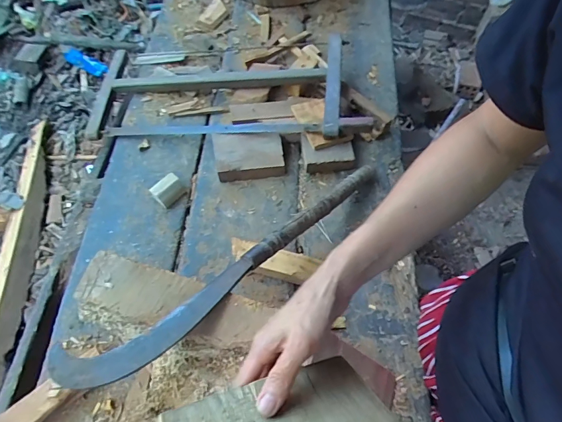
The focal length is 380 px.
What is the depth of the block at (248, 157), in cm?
81.5
